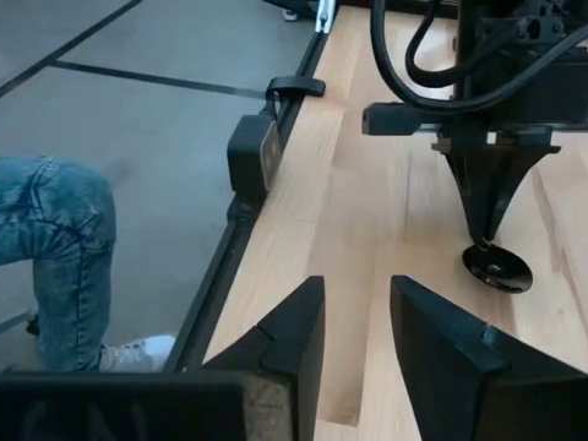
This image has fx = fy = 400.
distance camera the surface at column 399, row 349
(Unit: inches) 3.7 in.
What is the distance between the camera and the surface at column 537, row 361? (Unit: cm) Maybe 5.9 cm.
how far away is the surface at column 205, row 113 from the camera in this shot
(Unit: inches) 71.3 in.
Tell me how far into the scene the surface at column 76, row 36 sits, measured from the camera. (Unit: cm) Somewhere near 236.4 cm.
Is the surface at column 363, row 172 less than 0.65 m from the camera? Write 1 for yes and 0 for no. 1
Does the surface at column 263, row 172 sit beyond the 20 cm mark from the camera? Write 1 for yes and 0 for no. 1
